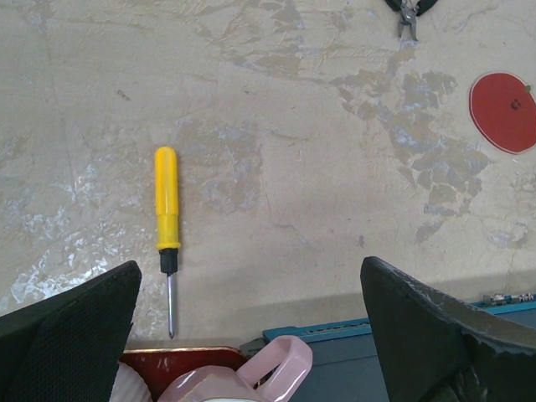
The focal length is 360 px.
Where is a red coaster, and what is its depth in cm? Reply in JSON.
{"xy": [504, 109], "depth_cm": 36.4}
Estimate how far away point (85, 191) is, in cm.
28.3
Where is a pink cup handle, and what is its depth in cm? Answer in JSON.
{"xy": [289, 360], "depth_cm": 19.7}
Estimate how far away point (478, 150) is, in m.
0.351
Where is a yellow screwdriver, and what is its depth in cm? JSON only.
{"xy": [166, 158], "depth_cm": 28.3}
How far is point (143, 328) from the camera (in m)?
0.274
